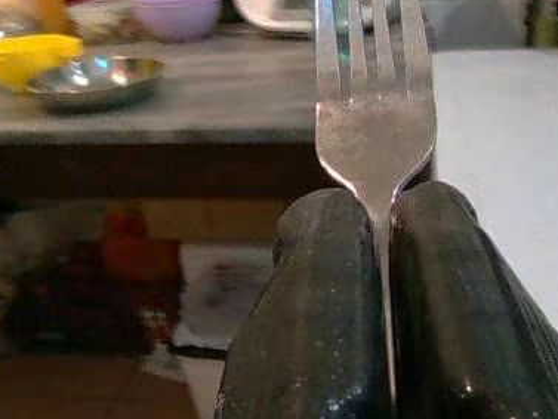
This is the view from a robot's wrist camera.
**depth of the fork at (373, 92)
Give it in inches. Answer in a sentence.**
The range from the camera to the fork at (373, 92) is 4.7 inches.

**50 inches: is the surface at (536, 21) farther than that from the camera? Write 1 for yes and 0 for no.**
0

**Tell me if the surface at (357, 141) is beyond 3.4 inches from the camera. Write 1 for yes and 0 for no.**
1

**Would you say the surface at (65, 77) lies more than 20 inches from where the camera is? Write 1 for yes and 0 for no.**
1

